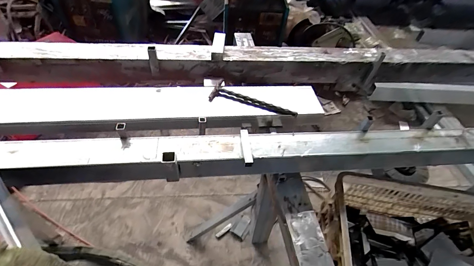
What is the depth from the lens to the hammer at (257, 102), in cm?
85.7
